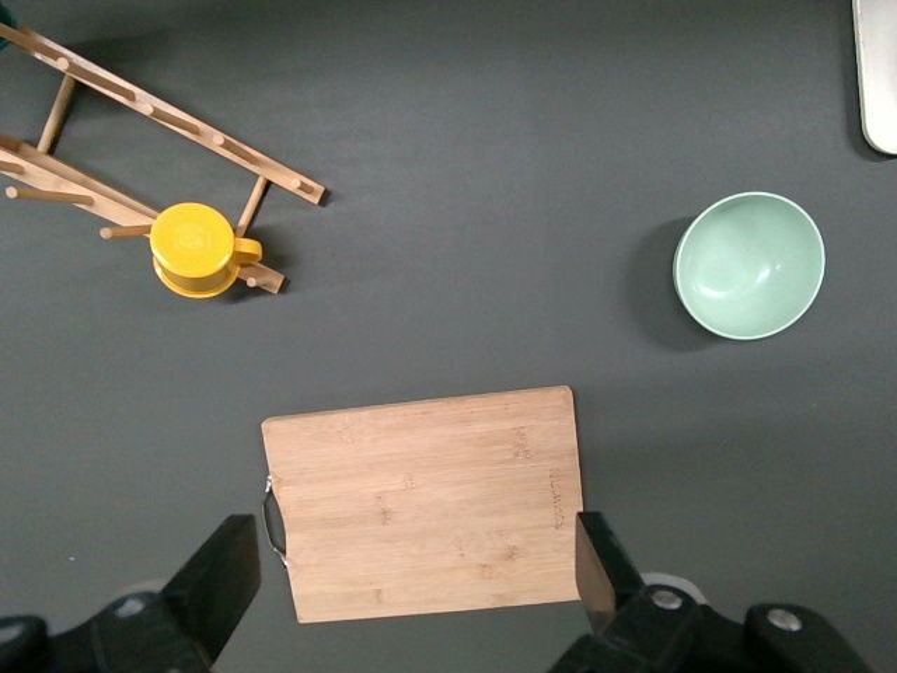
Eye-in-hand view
Q1. How far must you still advance to be level with the wooden cutting board at (437, 505) (millimetres)?
A1. 407 millimeters

